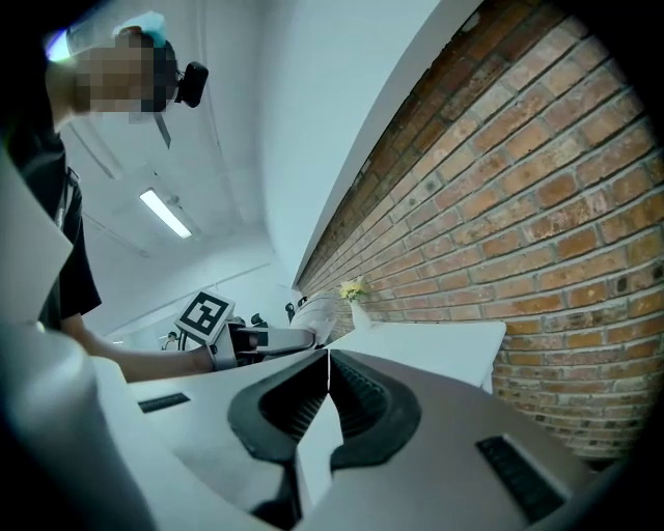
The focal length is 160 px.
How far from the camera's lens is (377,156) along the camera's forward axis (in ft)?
1.643

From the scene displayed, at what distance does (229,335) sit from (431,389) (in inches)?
8.02

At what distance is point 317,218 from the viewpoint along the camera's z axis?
0.820 m

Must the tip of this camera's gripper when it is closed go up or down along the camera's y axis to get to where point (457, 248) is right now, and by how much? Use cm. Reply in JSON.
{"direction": "up", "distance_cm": 11.0}

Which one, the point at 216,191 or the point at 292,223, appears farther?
the point at 216,191

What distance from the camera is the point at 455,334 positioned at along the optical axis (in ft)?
1.310

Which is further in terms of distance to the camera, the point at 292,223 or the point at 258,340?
the point at 292,223

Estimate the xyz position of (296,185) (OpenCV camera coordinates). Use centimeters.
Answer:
(-23.1, -53.0, 92.0)

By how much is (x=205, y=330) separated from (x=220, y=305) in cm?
3.8

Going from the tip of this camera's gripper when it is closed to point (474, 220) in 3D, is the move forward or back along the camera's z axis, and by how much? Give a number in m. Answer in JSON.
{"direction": "forward", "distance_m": 0.210}

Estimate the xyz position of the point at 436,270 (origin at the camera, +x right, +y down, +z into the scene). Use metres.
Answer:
(0.350, 0.007, 0.473)

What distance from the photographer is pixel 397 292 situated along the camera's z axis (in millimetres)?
678

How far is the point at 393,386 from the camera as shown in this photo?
0.200 ft

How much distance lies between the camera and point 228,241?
2886mm

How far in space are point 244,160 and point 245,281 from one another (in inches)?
82.89

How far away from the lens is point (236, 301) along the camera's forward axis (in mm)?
2679

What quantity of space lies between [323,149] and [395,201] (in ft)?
1.173

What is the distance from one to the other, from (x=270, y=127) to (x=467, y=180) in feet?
4.520

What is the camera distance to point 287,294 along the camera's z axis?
2.998 metres

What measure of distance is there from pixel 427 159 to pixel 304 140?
57.8cm

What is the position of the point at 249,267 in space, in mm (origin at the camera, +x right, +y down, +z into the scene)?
(-1642, -19, 2896)

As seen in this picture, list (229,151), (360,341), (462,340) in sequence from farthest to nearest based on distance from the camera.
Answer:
(229,151) > (360,341) > (462,340)

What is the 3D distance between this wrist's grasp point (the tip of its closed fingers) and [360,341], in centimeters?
74.2

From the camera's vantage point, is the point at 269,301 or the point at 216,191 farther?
the point at 269,301

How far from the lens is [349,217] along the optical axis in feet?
2.658

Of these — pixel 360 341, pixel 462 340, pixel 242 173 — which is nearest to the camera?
pixel 462 340

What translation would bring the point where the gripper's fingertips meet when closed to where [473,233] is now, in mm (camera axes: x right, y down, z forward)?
(384, -144, 224)
